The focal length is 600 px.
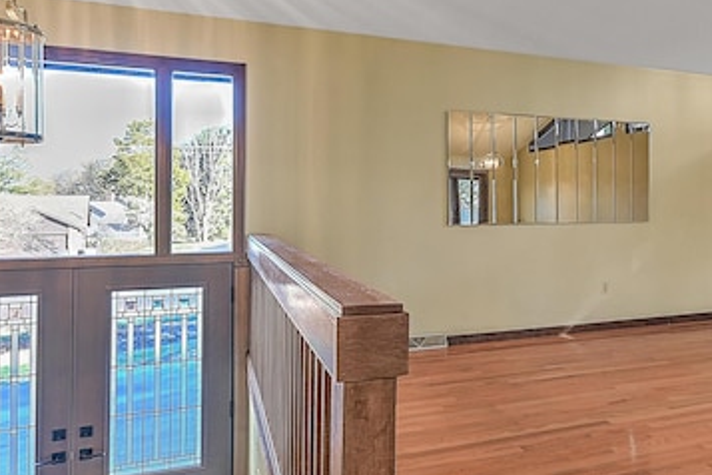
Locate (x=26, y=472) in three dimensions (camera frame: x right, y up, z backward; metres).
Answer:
(-2.04, -1.48, -4.30)

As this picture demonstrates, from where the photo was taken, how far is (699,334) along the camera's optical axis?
497cm

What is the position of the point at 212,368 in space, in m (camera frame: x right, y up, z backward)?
(-0.97, -0.91, -4.50)

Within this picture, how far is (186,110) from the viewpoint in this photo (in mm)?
4488

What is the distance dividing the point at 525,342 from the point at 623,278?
1.24 meters

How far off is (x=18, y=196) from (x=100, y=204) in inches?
18.0

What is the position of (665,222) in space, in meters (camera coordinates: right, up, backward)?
(3.02, 0.14, -5.39)

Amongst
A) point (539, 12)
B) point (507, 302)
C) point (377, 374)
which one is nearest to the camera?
point (377, 374)

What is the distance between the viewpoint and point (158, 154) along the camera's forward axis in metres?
4.44

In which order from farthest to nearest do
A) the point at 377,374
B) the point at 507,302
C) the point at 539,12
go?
the point at 507,302, the point at 539,12, the point at 377,374

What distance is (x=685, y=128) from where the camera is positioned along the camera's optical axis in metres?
5.41

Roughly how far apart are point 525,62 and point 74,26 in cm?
341

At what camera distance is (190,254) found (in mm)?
4476

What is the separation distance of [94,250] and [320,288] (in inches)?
132

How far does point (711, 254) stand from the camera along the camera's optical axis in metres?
5.55

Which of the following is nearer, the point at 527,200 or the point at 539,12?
the point at 539,12

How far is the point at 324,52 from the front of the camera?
4621 millimetres

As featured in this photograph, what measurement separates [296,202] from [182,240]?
2.71 feet

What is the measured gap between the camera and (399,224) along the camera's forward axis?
4824mm

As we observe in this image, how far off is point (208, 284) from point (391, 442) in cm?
340

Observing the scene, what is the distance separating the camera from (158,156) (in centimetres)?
444

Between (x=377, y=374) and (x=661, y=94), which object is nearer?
(x=377, y=374)

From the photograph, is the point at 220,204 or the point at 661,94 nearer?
the point at 220,204
